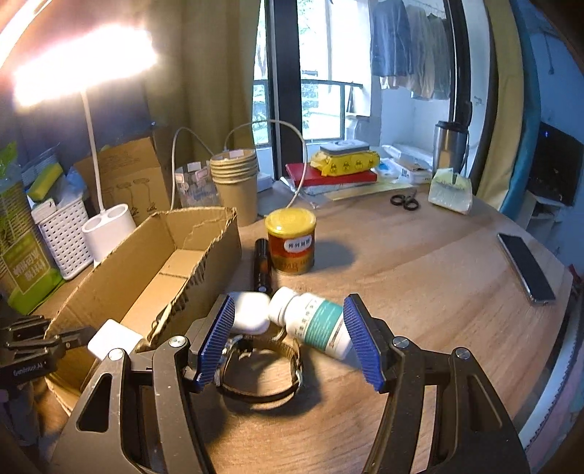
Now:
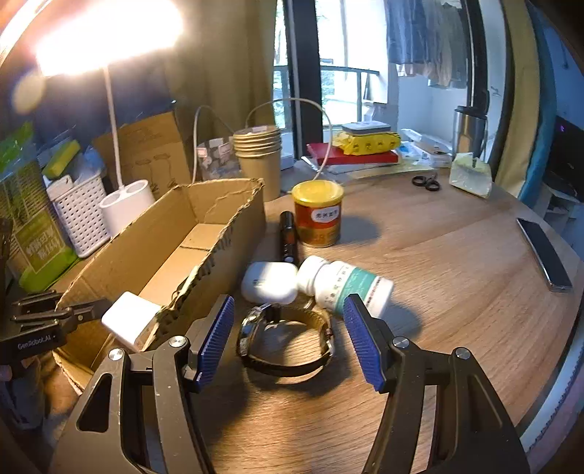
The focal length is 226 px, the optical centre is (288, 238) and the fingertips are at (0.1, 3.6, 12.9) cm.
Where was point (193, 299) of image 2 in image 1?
[170, 330]
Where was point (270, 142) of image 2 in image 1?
[246, 168]
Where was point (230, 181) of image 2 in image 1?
[206, 209]
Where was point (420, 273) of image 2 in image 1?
[394, 299]
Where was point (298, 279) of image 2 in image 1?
[269, 311]
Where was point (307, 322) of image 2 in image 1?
[279, 351]
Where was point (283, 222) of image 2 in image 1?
[257, 251]
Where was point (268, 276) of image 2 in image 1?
[242, 306]
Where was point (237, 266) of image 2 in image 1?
[213, 294]
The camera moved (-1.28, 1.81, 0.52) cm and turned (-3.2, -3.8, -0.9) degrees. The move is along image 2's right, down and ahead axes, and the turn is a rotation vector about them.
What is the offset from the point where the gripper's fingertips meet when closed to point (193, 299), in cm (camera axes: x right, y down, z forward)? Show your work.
In image 1: (170, 330)
Lens distortion: too large to triangulate
Depth: about 13.4 cm
Right of the camera: about -6.2 cm
Down from the camera: about 4.0 cm
Offset = (right, down, depth) - fingertips = (-6.2, 4.0, 13.4) - (0.1, 3.6, 12.9) = (-6.3, 0.4, 0.5) cm
Is that point where the fingertips would close? no
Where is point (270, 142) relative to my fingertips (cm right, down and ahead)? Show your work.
In image 1: (246, 168)
Lens distortion: too large to triangulate
Depth: about 29.7 cm
Right of the camera: about -2.5 cm
Down from the camera: about -13.5 cm
Offset = (right, down, depth) - fingertips = (-2.5, -13.5, 29.7) - (0.1, 3.6, 12.9) = (-2.6, -17.1, 16.8) cm
Is that point where the fingertips would close? no
